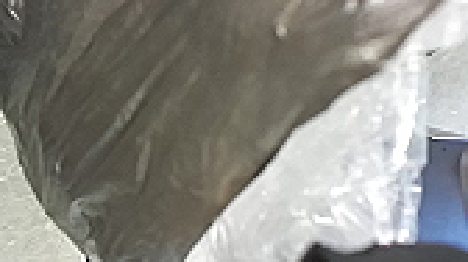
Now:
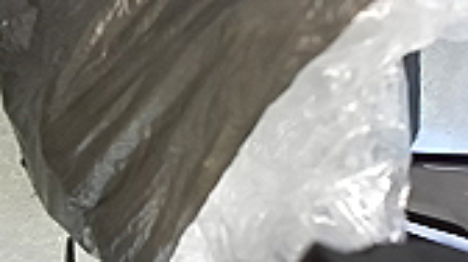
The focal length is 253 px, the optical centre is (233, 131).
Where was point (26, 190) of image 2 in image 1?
out of view
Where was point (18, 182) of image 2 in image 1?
out of view
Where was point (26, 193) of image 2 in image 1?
out of view
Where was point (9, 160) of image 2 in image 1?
out of view
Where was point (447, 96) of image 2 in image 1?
out of view
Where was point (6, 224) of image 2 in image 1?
out of view
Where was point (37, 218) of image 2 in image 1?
out of view
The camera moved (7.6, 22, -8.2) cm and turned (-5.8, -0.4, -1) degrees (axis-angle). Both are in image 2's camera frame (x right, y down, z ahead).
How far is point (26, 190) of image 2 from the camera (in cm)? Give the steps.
Same point in image 1: out of view, so can't triangulate
Depth ≈ 61.4 cm
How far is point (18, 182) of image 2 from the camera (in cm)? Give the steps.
Same point in image 1: out of view, so can't triangulate
Depth ≈ 60.6 cm
